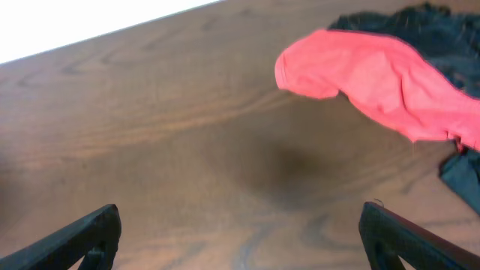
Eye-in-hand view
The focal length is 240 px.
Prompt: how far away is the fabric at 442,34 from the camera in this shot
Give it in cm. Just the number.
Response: 35.0

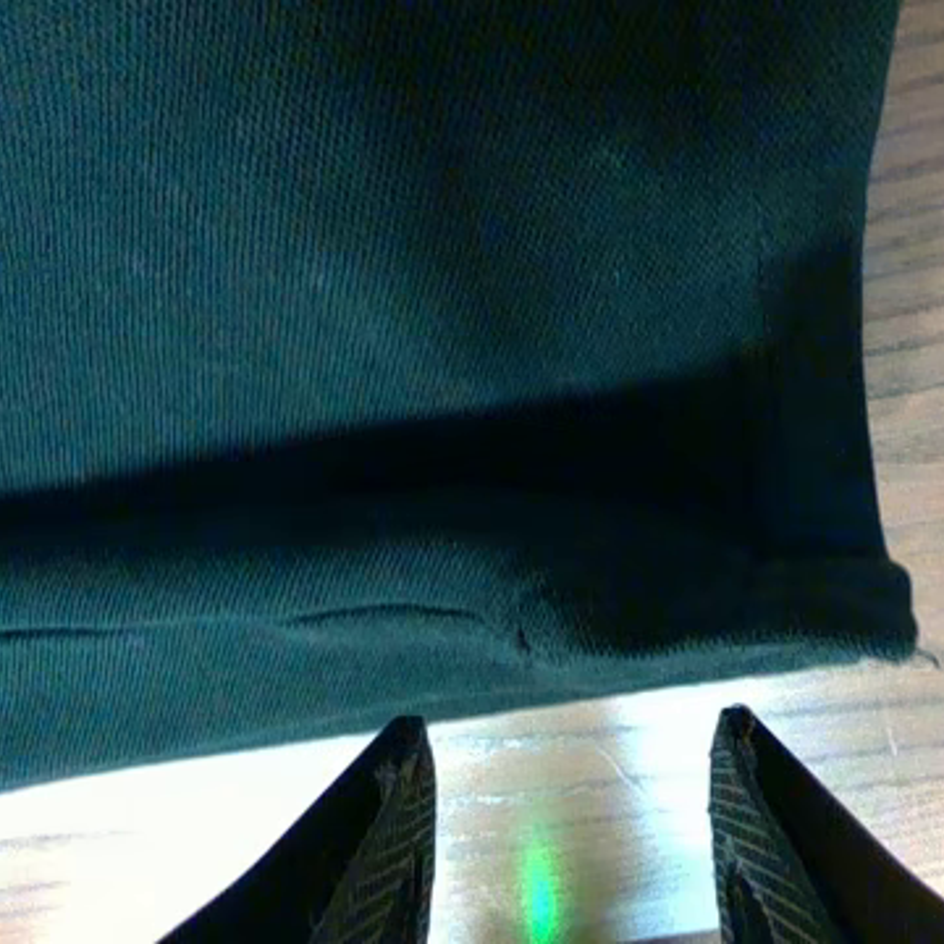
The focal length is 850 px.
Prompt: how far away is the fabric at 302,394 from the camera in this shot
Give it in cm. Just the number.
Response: 12.8

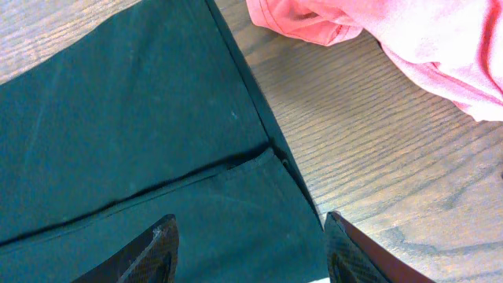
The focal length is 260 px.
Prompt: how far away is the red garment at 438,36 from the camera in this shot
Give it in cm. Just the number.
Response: 18.9

